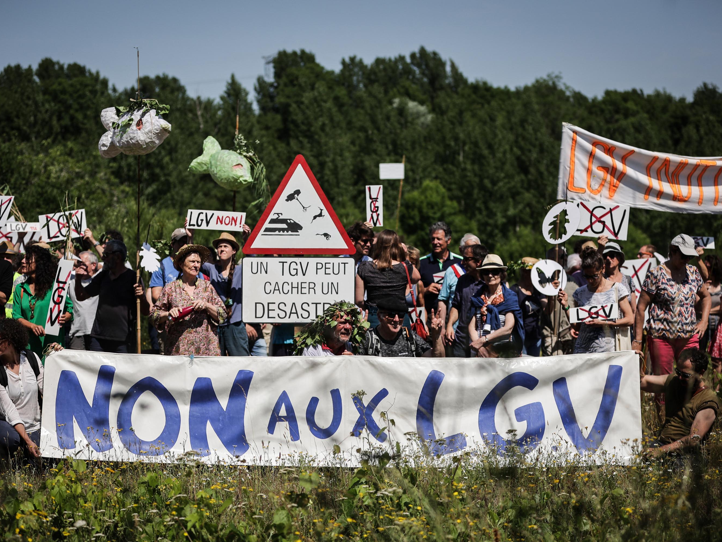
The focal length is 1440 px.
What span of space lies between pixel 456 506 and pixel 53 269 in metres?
6.84

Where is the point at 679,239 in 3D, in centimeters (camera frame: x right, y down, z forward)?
(328, -33, 1483)

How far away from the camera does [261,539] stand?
8698mm

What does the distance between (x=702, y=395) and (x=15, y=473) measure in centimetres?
565

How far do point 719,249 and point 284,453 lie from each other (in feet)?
194

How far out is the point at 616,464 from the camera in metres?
11.1

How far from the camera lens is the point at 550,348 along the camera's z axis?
17.3 meters

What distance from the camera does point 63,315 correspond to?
1464 cm

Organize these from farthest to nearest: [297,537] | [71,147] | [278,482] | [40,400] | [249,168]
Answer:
[71,147], [249,168], [40,400], [278,482], [297,537]

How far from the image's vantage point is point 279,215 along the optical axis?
11.0m

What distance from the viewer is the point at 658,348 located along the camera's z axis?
14562 mm

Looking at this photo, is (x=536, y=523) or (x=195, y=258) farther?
(x=195, y=258)

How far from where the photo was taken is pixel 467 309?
47.8ft

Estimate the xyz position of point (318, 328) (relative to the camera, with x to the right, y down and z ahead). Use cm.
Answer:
(-35, 47, 1179)

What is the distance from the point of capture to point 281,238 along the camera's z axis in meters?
11.0

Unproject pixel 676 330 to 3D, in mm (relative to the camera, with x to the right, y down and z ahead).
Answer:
(3129, 590, 14305)

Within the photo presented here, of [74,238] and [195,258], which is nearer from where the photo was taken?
[195,258]

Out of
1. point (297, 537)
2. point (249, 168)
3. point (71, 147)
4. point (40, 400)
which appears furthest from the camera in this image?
point (71, 147)

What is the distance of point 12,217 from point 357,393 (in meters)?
11.1

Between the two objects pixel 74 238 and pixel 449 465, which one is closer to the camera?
pixel 449 465

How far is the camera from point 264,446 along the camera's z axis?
11.3 m

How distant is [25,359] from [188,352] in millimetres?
1575

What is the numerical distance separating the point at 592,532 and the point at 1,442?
16.1 ft
